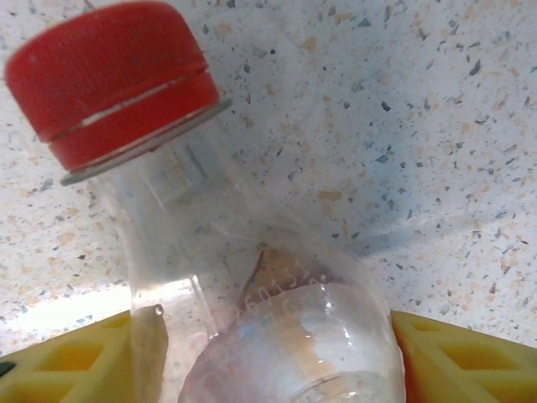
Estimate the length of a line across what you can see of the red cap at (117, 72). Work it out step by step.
Real size ≈ 3.8 cm
Edge pixels: (28, 118), (192, 35)
Size in the image = sqrt((192 - 28)^2 + (118 - 35)^2) = 184 px
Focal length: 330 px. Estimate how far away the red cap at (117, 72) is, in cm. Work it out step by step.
Distance from the camera = focal length * real size / size in the image = 330 * 3.8 / 184 = 6.8 cm
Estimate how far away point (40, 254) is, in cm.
9.8
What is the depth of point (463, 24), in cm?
9.0
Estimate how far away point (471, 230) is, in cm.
11.4
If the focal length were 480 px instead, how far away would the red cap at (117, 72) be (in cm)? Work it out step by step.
Distance from the camera = focal length * real size / size in the image = 480 * 3.8 / 184 = 9.9 cm
